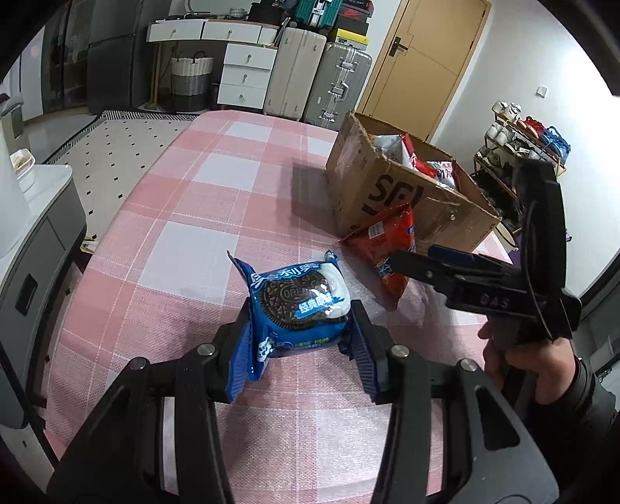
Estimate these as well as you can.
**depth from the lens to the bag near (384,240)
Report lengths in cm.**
~23.2 cm

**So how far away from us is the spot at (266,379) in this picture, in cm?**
~15.8 cm

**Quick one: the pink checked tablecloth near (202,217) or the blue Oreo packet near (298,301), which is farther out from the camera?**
the pink checked tablecloth

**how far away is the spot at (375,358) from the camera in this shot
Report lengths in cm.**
~7.5 cm

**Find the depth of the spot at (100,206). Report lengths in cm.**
~76.2 cm

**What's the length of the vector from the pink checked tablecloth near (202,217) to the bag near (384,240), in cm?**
~19.7 cm

